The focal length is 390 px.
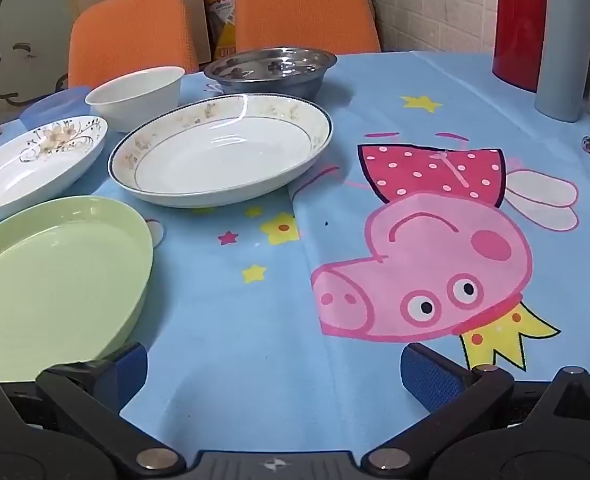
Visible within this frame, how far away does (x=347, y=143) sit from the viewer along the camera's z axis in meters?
0.33

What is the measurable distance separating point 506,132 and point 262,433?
346 mm

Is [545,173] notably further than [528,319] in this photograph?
Yes

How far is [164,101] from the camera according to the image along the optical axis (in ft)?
1.24

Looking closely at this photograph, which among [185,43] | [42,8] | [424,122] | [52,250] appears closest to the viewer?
[52,250]

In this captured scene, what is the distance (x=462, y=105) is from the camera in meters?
0.40

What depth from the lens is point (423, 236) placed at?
0.23 m

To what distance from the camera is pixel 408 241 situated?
9.04 inches

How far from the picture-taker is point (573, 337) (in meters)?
0.16

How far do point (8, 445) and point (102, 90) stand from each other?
1.483 ft

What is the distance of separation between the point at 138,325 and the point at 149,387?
4.0 centimetres

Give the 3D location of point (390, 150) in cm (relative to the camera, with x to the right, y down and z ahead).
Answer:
(8.0, -7.5, 31.9)

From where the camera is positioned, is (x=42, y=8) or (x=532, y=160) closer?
(x=532, y=160)

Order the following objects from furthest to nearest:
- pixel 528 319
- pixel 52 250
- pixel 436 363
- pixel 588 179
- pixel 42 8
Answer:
1. pixel 42 8
2. pixel 588 179
3. pixel 52 250
4. pixel 528 319
5. pixel 436 363

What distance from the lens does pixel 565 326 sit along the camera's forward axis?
0.17 m

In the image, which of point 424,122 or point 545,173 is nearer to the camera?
point 545,173

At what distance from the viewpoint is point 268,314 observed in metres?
0.20

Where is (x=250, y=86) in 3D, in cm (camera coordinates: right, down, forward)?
(-4.2, -15.0, 36.6)

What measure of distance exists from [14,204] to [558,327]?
37.6 cm

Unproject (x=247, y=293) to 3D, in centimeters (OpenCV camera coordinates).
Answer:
(-2.5, 2.8, 20.8)

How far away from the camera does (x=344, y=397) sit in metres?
0.15

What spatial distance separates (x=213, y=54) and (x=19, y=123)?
82.8 centimetres

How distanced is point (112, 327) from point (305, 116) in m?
0.23
